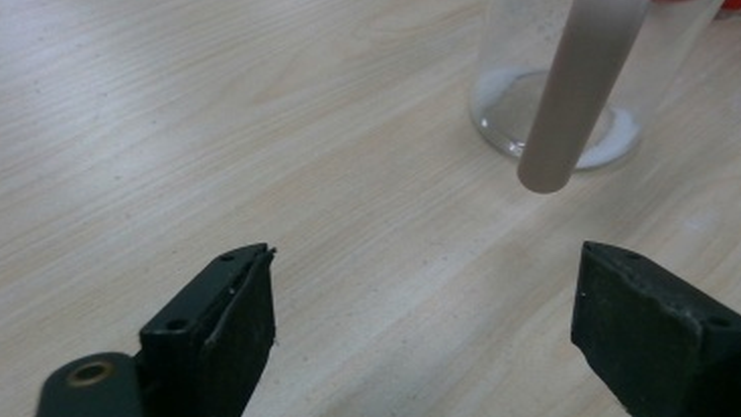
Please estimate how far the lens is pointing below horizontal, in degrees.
51 degrees
